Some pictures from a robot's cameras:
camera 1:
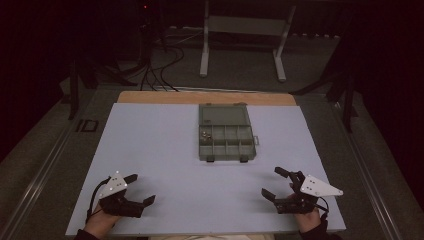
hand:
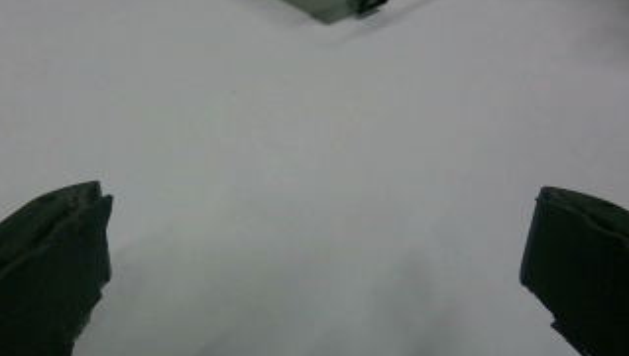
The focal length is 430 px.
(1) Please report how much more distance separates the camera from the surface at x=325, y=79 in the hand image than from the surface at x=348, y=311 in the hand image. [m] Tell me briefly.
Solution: That's about 0.087 metres.
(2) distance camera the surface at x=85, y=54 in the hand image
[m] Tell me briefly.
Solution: About 0.201 metres.
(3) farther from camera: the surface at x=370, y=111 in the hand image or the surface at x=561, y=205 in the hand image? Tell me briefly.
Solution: The surface at x=370, y=111 in the hand image is the more distant one.
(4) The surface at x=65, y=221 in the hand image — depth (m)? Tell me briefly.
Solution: It's 0.071 metres away.
